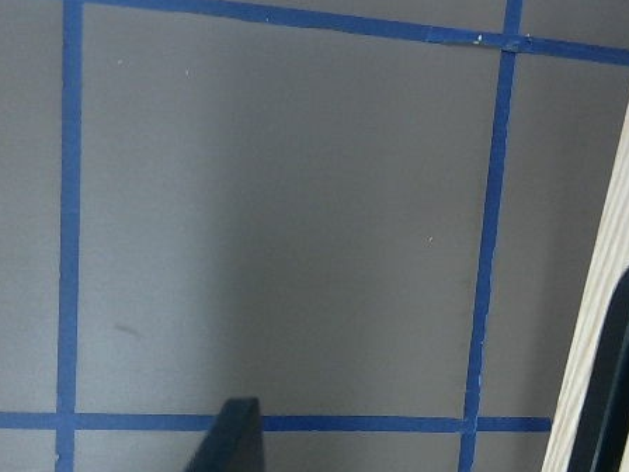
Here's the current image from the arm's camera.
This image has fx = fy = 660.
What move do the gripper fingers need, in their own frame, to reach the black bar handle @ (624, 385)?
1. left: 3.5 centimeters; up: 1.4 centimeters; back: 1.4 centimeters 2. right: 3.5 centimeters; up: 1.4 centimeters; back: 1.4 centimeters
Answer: 2
